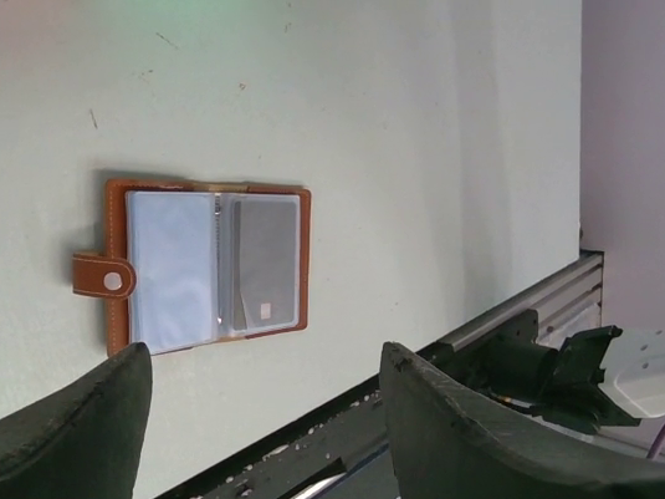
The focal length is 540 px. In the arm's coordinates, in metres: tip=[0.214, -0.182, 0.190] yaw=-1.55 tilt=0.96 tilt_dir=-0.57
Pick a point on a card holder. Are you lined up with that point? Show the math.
Card holder: pixel (208, 268)
Where the gripper would land if lowered vertically: (56, 290)
Gap right in the picture ≈ 0.090 m
Gap up in the picture ≈ 0.007 m
Picture right, in the arm's axes = (cos(yaw), sin(yaw)) = (cos(-1.55), sin(-1.55)) = (0.021, -1.000)
Picture up, in the arm's axes = (-sin(yaw), cos(yaw)) = (1.000, 0.021)
Move = gap right × picture right + gap up × picture up = 0.090 × (0.021, -1.000) + 0.007 × (1.000, 0.021) = (0.009, -0.090) m
New position = tip + move = (0.214, -0.182) + (0.009, -0.090) = (0.223, -0.272) m
Length of the move = √(0.009² + (-0.090)²) = 0.090 m
Lined up (within 0.02 m)? 0.090 ≥ 0.02, so no
